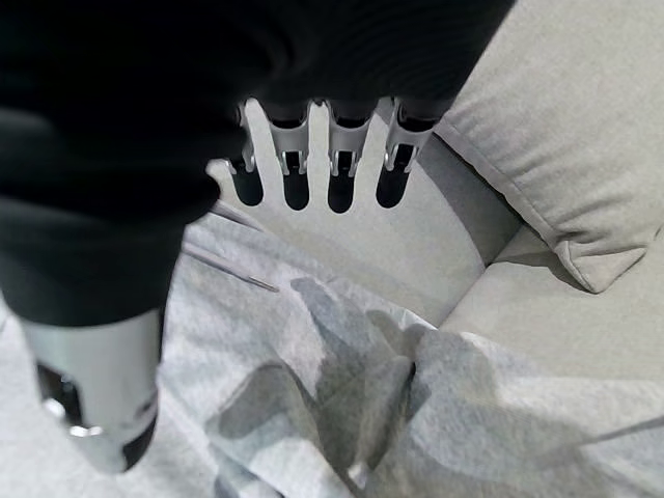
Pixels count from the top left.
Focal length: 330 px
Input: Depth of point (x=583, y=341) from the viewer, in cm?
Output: About 28.7 centimeters.
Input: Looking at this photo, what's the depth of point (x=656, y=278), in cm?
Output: About 28.7 centimeters.
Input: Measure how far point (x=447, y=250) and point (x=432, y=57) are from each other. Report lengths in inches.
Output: About 15.8 inches.
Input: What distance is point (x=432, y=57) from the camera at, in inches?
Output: About 2.6 inches.
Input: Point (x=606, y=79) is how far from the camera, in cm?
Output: About 28.7 centimeters.
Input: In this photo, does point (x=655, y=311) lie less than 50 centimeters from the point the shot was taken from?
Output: Yes.
